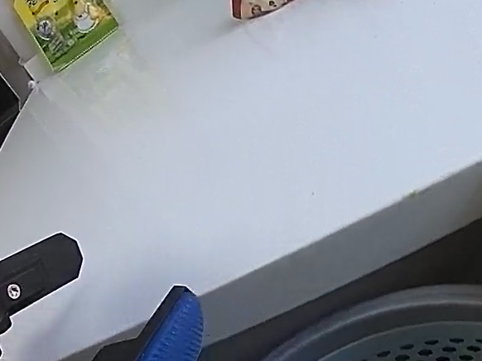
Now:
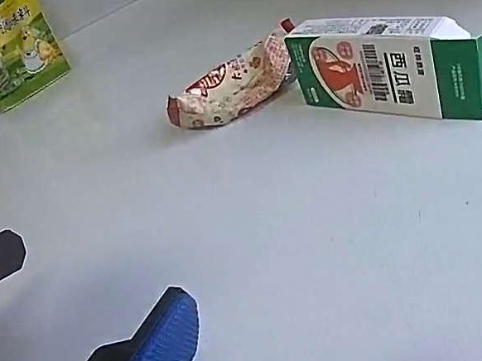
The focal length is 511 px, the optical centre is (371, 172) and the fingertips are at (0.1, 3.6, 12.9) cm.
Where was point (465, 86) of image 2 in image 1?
out of view
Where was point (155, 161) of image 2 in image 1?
[221, 48]
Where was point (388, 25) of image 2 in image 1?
out of view
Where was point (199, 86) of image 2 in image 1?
out of view
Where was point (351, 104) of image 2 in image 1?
out of view
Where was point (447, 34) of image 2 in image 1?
out of view
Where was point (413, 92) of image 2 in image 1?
out of view
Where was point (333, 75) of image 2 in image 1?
out of view
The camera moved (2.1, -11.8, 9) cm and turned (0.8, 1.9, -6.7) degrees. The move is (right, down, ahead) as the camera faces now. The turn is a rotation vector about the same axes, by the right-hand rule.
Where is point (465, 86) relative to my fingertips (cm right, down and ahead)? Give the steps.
In image 1: out of view, so can't triangulate
Estimated depth ≈ 27.0 cm
Right of the camera ≈ 5.1 cm
Down from the camera ≈ -4.7 cm
From the fingertips = (right, down, depth) - fingertips = (5.1, -4.7, 27.0) - (0.1, 3.6, 12.9) = (5.0, -8.3, 14.1) cm
Between the fingers? no
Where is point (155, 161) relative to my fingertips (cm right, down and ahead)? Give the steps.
In image 1: (221, 48)
Lens distortion: too large to triangulate
Estimated depth ≈ 34.1 cm
Right of the camera ≈ -15.4 cm
Down from the camera ≈ -0.8 cm
From the fingertips = (right, down, depth) - fingertips = (-15.4, -0.8, 34.1) - (0.1, 3.6, 12.9) = (-15.5, -4.4, 21.2) cm
Between the fingers? no
